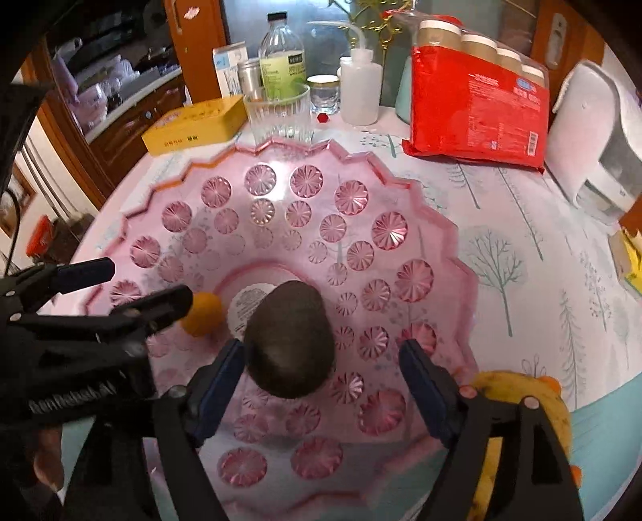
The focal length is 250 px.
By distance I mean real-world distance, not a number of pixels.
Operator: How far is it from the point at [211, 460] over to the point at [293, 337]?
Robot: Roughly 0.089 m.
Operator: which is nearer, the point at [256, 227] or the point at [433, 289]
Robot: Pretty sure it's the point at [433, 289].
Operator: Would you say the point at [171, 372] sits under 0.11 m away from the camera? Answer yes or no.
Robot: no
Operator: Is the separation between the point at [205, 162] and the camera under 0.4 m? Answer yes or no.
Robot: yes
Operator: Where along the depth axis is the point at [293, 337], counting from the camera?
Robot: It's about 0.125 m away.
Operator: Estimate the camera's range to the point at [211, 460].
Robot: Around 0.098 m.
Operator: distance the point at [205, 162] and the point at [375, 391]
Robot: It comes to 0.229 m.
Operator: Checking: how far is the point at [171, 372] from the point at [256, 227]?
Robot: Somewhere around 0.144 m.
